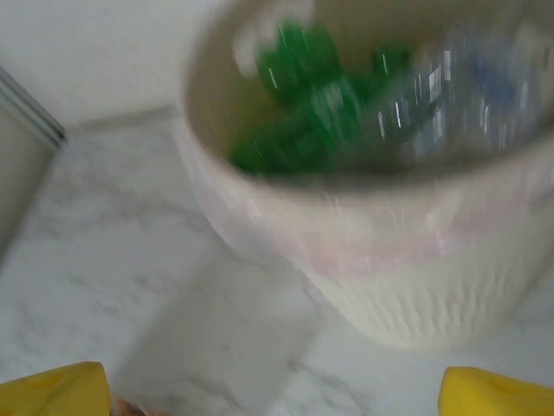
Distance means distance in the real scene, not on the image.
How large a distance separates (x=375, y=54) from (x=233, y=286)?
1.073ft

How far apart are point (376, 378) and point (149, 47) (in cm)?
61.8

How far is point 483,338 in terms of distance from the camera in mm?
404

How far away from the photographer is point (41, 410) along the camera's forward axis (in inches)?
2.65

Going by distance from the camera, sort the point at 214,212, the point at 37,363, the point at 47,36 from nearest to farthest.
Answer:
the point at 214,212, the point at 37,363, the point at 47,36

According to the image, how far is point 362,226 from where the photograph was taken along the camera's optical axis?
195 mm

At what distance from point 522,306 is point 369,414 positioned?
0.601 feet

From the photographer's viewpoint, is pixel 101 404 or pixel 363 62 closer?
pixel 101 404

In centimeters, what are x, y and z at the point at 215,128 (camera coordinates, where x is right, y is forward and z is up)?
(-4.3, 29.3, 5.5)

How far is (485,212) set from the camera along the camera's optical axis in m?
0.183

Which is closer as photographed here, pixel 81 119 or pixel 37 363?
pixel 37 363

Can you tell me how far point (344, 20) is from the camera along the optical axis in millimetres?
372

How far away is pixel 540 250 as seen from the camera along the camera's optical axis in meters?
0.288

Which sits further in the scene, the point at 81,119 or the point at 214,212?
the point at 81,119

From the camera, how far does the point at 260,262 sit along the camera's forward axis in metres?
0.541

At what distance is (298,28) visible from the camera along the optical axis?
1.030ft

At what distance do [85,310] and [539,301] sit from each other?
570 millimetres

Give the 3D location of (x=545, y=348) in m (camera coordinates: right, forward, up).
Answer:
(0.248, 0.383, -0.129)

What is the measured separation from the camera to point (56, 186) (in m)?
0.795

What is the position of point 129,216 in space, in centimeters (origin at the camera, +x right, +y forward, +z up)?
(-23.7, 67.5, -1.4)

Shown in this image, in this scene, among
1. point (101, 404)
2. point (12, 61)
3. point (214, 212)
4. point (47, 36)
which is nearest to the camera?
point (101, 404)

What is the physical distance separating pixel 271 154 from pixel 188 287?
0.327 m

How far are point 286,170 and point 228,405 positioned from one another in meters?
0.302
